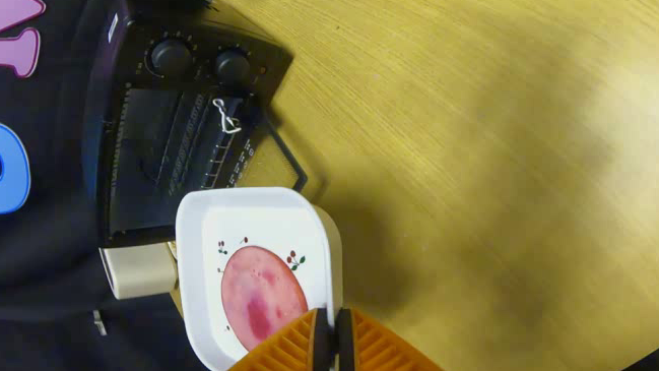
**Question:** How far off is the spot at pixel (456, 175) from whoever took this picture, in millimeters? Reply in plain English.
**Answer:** From the lens, the spot at pixel (456, 175) is about 251 millimeters away.

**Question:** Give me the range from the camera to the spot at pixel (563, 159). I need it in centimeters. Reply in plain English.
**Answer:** Relative to the camera, the spot at pixel (563, 159) sits at a depth of 19.3 centimeters.

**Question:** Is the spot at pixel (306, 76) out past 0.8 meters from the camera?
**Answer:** No

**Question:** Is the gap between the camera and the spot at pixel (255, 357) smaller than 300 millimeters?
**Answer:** Yes

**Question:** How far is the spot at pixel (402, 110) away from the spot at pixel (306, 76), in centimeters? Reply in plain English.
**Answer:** The vector from the spot at pixel (402, 110) to the spot at pixel (306, 76) has a length of 12.8 centimeters.

